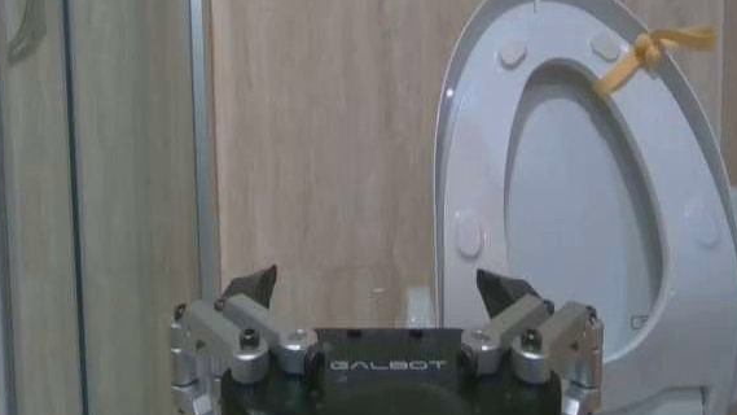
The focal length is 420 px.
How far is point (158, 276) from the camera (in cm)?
73.0
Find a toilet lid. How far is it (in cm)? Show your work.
Pixel: (571, 191)
Endpoints: (436, 201), (728, 196)
Apparent size = √((728 − 436)² + (201 − 196)²) = 292 px
True size ≈ 37.4 cm
Depth = focal length × true size ÷ apparent size = 420 × 37.4 ÷ 292 = 53.8 cm
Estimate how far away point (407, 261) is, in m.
0.85
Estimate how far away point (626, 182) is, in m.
0.58
